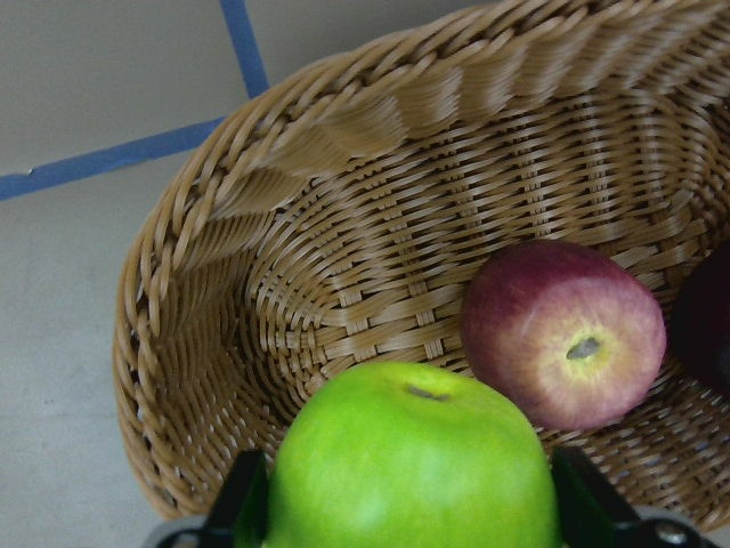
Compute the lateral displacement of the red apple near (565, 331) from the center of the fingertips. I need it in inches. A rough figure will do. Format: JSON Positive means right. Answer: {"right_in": 2}
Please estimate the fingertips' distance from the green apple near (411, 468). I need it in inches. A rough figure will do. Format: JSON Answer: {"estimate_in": 1}
